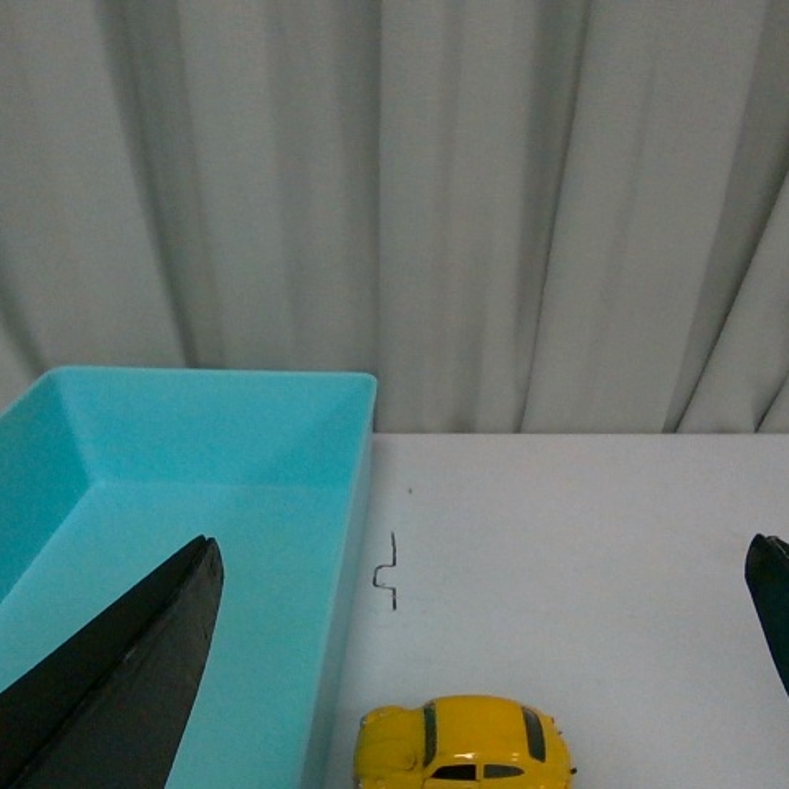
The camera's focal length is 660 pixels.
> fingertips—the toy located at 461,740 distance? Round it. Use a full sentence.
The gap from the gripper tips to the toy located at 461,740 is around 9in.
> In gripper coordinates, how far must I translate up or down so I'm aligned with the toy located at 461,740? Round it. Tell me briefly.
You'd move 8in down.
